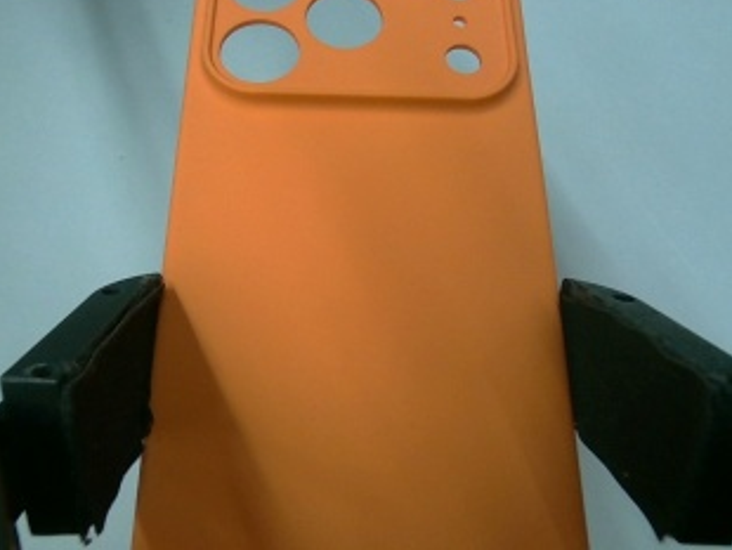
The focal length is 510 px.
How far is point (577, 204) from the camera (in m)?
0.191
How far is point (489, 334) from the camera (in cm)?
8.5
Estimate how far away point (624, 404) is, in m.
0.070
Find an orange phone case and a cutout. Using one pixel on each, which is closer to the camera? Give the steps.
Orange phone case: at (364, 428), depth ≈ 8.0 cm
Cutout: at (343, 15), depth ≈ 22.9 cm
Comparison: 8.0 < 22.9
Closer: orange phone case
